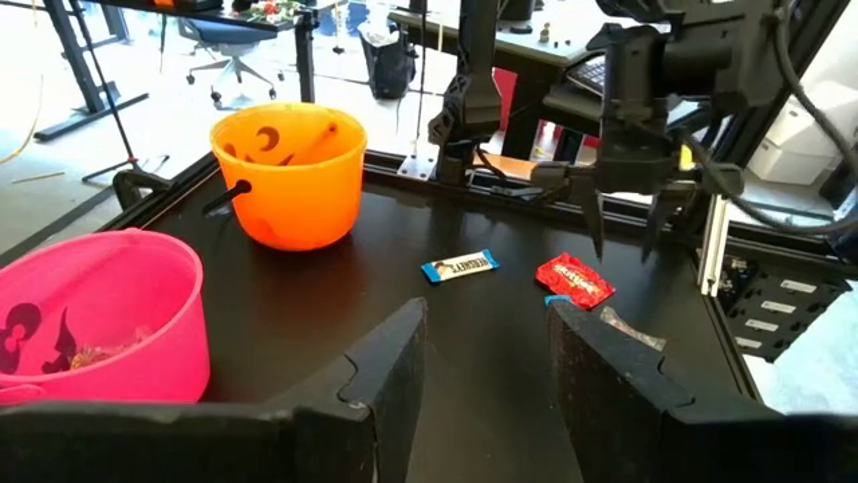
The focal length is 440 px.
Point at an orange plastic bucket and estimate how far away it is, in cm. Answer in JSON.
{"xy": [287, 146], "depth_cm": 58.3}
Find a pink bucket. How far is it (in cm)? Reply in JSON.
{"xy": [102, 289], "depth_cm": 37.4}
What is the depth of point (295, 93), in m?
3.119
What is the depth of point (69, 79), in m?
2.788
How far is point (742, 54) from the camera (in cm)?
29.7
